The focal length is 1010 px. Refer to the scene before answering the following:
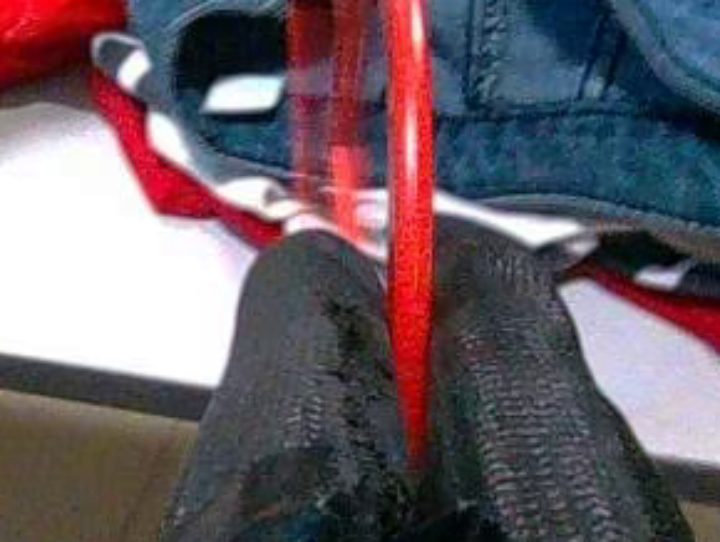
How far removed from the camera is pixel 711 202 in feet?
0.83

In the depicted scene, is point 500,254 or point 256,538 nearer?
point 256,538

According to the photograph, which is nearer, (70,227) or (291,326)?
(291,326)

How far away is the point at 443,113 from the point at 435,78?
0.01 metres

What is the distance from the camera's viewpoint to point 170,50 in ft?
0.98

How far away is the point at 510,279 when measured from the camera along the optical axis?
7.7 cm

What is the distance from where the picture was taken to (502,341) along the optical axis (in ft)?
0.23

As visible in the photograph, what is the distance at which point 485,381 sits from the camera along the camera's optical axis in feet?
0.22

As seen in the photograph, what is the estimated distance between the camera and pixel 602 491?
0.200ft

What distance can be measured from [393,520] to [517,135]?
0.760 ft

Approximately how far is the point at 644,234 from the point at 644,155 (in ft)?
0.08

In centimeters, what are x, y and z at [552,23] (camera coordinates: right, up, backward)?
(5.4, 7.0, -28.6)

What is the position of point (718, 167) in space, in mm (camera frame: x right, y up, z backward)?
(89, 26, -254)

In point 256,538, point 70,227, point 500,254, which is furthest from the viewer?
point 70,227

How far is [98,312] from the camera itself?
0.28 meters

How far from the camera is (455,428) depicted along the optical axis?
0.07m

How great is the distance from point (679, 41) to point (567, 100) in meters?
0.04

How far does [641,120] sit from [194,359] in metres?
0.13

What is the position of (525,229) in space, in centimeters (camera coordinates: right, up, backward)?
(4.4, 1.1, -27.4)

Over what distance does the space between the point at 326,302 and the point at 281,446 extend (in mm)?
16

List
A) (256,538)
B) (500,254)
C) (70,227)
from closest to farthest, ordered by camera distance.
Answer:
(256,538) → (500,254) → (70,227)

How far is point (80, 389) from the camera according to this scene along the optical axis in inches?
10.48
